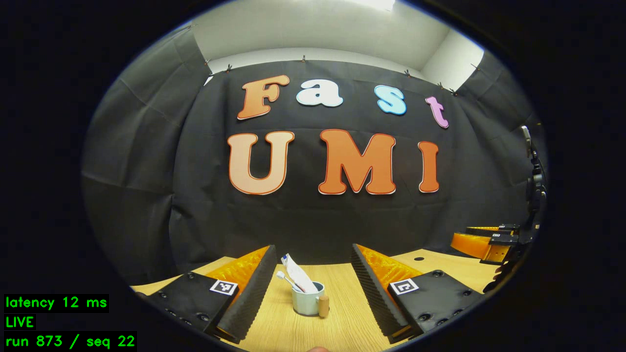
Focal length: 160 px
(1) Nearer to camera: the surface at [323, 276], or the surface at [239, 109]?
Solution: In the comparison between the surface at [323, 276] and the surface at [239, 109], the closer to the camera is the surface at [323, 276].
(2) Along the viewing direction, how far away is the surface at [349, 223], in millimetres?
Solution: The camera is separated from the surface at [349, 223] by 597 mm.
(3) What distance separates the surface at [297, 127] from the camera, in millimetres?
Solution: Looking through the camera, the surface at [297, 127] is about 600 mm away.
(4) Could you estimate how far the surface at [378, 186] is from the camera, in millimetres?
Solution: In camera coordinates, the surface at [378, 186] has a depth of 589 mm.
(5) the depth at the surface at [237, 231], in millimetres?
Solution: The surface at [237, 231] is at a depth of 579 mm.
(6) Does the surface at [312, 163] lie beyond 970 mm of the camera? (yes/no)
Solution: No.
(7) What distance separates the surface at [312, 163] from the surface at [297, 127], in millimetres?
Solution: Between the surface at [312, 163] and the surface at [297, 127], the distance is 180 mm.
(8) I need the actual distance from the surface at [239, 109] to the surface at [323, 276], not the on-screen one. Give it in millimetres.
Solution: The direct distance between the surface at [239, 109] and the surface at [323, 276] works out to 873 mm.
